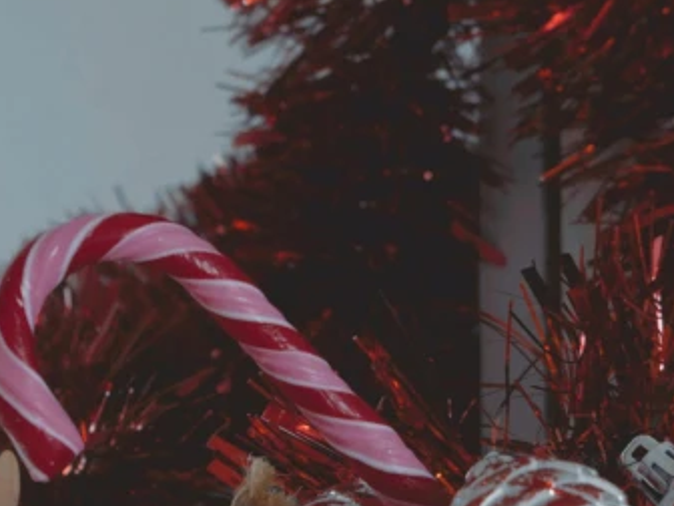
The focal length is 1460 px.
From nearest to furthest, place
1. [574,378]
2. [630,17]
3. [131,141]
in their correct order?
[574,378] → [630,17] → [131,141]

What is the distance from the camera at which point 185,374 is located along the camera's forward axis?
2.16ft

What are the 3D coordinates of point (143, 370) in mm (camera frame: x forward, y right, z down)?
(647, -87, 52)

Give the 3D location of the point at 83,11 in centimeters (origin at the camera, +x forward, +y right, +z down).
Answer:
(120, -21, -20)

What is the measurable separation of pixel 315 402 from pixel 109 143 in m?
0.78

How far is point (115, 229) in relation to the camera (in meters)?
0.44

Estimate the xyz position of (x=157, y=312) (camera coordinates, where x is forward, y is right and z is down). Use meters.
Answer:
(0.66, -0.08, 0.03)

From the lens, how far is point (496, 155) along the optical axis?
64 cm

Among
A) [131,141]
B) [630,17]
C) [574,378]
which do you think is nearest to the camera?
[574,378]

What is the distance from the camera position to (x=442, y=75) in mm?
663

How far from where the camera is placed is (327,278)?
65 centimetres

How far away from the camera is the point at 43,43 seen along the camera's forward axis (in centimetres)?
120

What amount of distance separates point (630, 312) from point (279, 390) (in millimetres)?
111

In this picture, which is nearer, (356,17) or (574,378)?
(574,378)

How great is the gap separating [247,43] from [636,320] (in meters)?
0.33

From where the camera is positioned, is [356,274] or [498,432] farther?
[356,274]

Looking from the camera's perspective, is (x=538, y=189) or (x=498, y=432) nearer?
(x=498, y=432)

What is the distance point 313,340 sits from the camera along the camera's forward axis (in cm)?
62

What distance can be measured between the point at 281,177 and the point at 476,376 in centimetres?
13

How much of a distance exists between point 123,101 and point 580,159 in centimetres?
68

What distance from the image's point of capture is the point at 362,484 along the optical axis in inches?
16.7

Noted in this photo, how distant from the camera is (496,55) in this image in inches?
24.9

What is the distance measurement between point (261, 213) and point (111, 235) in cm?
23
